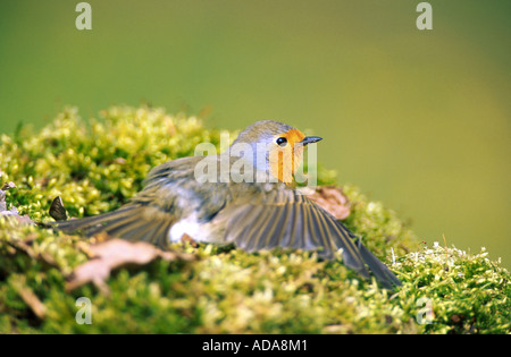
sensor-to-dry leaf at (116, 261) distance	261 mm
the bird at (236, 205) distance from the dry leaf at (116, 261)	80 mm
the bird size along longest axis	166 mm
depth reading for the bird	325 mm
